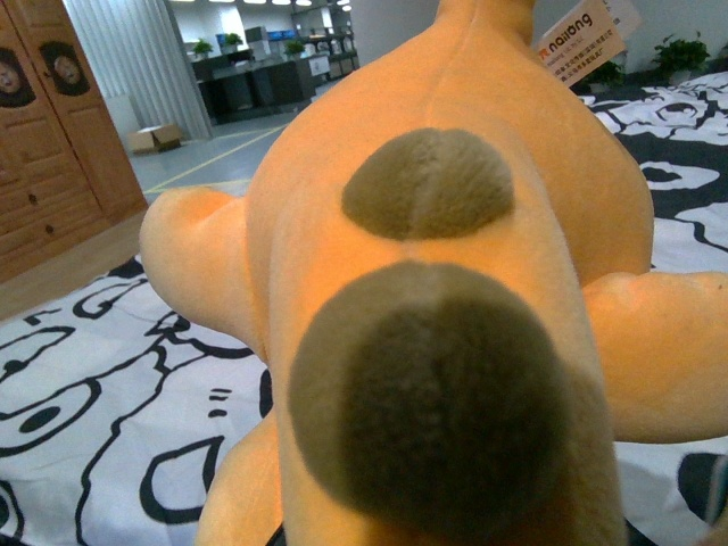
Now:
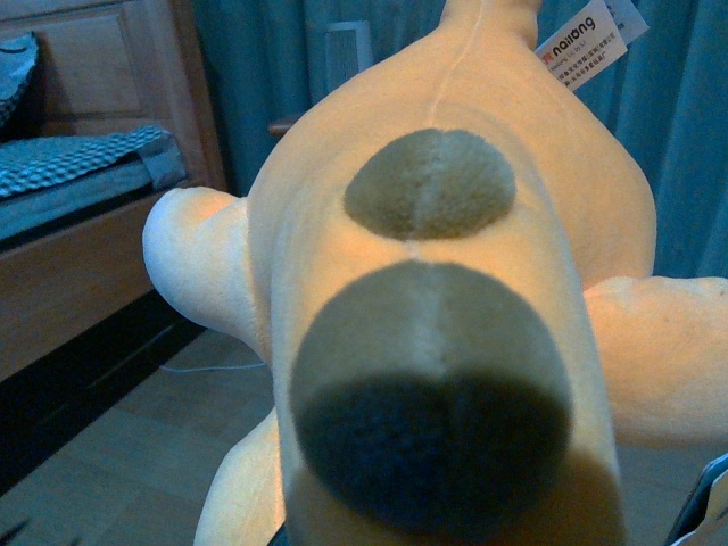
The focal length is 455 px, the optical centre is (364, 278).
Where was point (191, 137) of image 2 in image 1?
hidden
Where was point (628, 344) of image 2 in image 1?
moved
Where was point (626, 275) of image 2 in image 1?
moved
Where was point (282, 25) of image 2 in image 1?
hidden
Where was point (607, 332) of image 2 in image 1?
moved
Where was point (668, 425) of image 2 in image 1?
moved
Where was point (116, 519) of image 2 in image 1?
out of view
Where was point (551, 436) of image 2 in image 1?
on the gripper
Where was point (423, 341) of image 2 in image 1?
moved
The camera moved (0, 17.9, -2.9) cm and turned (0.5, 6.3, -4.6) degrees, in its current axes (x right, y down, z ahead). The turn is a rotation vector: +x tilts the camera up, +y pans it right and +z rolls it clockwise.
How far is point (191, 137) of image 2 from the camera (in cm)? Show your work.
Match in image 1: hidden, so can't triangulate
Estimated depth: about 94.4 cm
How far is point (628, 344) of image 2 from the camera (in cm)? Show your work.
Match in image 1: it moved, so can't triangulate
Estimated depth: about 9.5 cm
